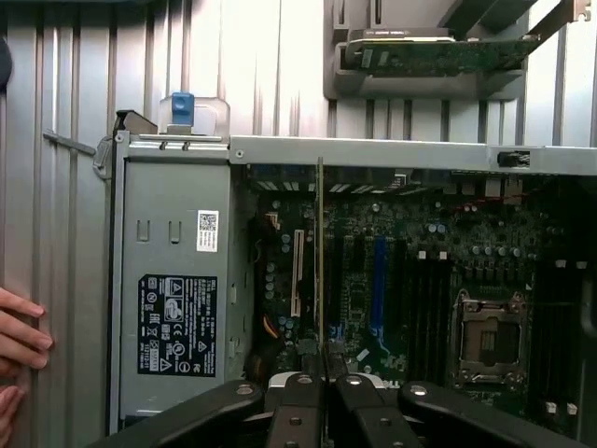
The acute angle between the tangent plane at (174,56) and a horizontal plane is 0°.
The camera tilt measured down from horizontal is 89°.
